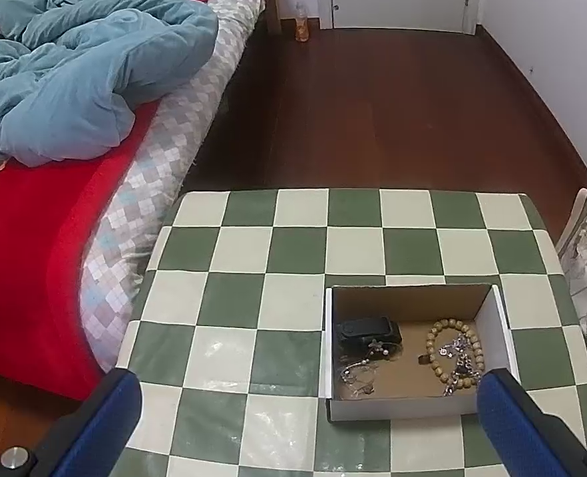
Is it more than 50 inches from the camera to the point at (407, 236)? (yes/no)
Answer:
no
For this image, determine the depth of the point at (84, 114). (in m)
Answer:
Roughly 0.589 metres from the viewpoint.
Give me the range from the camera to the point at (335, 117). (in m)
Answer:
It's 1.578 metres away.
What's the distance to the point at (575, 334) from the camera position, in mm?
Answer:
Approximately 416 millimetres.
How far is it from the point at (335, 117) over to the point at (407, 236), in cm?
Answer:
About 113.9 centimetres.
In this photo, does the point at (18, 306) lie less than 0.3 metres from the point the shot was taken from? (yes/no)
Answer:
no
